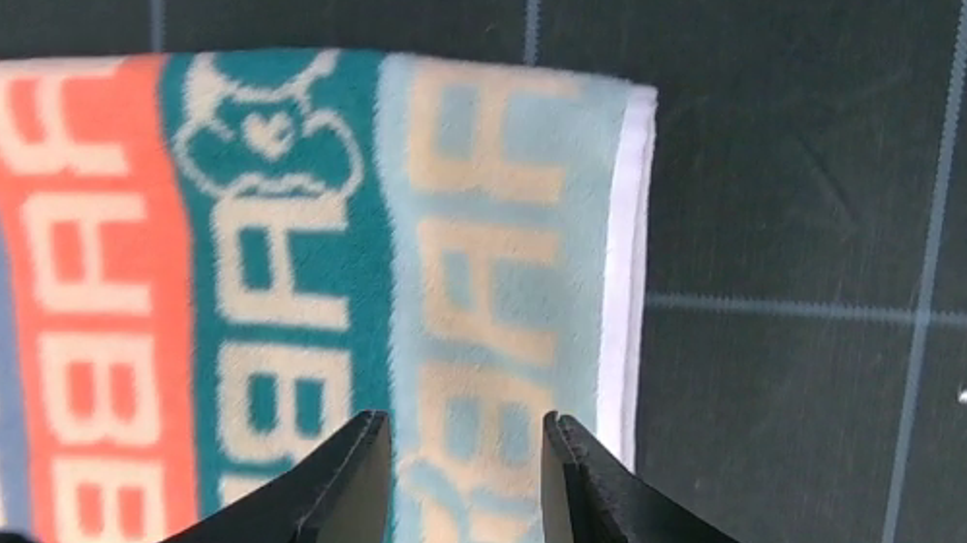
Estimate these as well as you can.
> How far are the fingers' ends from the towel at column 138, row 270 (inches)? Answer in JSON.
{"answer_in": 5.0}
